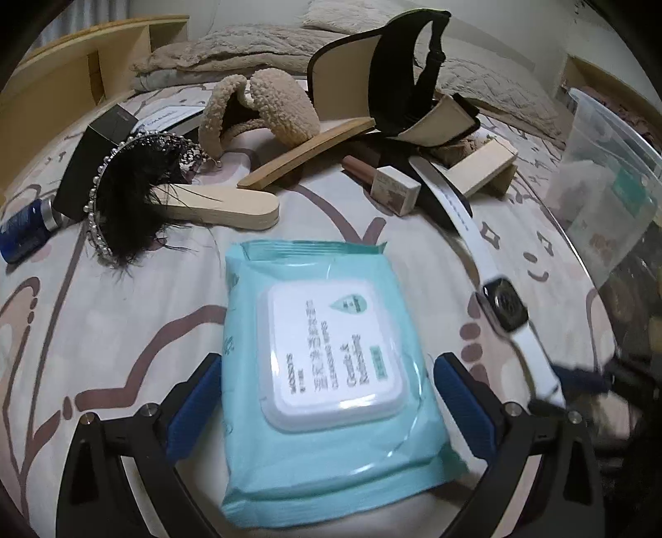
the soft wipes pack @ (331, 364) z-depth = 9.6 cm
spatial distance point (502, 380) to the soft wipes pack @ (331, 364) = 11.5 cm
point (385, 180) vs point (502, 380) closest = point (502, 380)
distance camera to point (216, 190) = 18.5 cm
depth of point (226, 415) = 8.4 cm
